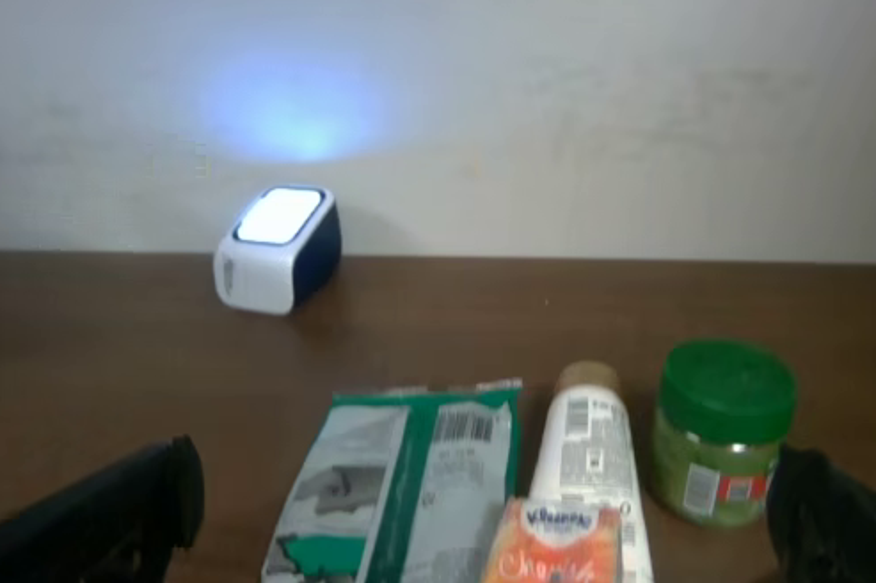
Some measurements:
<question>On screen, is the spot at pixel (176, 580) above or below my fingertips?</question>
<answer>below</answer>
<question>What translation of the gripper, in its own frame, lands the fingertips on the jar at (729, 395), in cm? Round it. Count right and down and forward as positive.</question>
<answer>(13, 11, 16)</answer>
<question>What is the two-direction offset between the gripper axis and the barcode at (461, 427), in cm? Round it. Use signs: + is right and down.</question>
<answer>(-1, 17)</answer>
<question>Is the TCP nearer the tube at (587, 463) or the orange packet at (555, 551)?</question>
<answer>orange packet</answer>
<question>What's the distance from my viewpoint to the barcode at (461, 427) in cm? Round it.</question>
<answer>36</answer>
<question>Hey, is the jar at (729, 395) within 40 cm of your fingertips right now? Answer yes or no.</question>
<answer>yes</answer>
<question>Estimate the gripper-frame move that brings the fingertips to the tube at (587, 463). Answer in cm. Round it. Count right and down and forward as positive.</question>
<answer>(6, 15, 16)</answer>
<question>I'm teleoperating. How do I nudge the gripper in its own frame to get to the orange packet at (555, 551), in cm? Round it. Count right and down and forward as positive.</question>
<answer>(4, 14, 10)</answer>
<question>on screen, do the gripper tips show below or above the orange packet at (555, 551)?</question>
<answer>above</answer>
